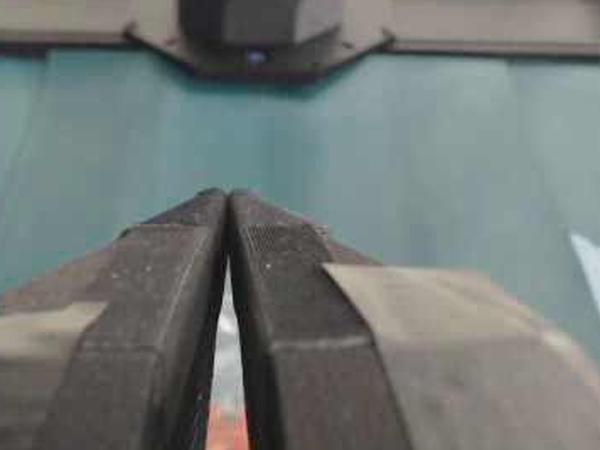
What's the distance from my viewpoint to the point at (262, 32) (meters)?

approximately 0.724 m

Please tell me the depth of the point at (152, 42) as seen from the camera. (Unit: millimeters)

approximately 732 mm

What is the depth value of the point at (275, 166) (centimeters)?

approximately 63.2 cm

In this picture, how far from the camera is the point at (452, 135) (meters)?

approximately 0.669 m

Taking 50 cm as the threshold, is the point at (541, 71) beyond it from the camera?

yes

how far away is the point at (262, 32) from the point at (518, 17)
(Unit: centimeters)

approximately 21.8 cm

